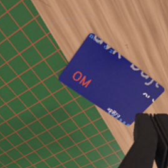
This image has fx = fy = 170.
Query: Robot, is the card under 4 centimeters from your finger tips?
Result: no
